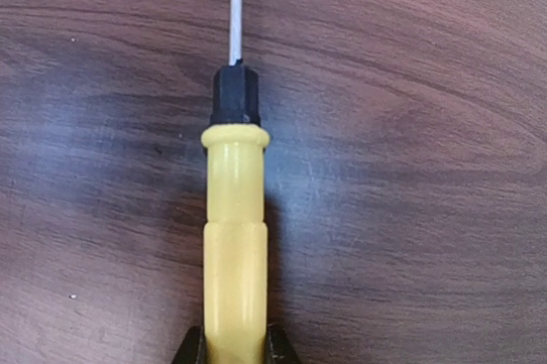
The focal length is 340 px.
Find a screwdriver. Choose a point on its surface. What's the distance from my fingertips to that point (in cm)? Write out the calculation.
Where the fingertips would meet: pixel (234, 341), depth ≈ 9.2 cm
Screwdriver: pixel (234, 140), depth ≈ 8.7 cm
Forward = object depth - fingertip depth = 8.7 - 9.2 = -0.5 cm
Right of the fingertips ≈ 0.0 cm
Down from the fingertips ≈ -5.9 cm
Straight-line distance = √(forward² + right² + down²) = √((-0.5)² + 0.0² + (-5.9)²) = 5.9 cm
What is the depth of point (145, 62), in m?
0.113
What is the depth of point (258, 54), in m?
0.111
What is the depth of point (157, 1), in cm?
11.7
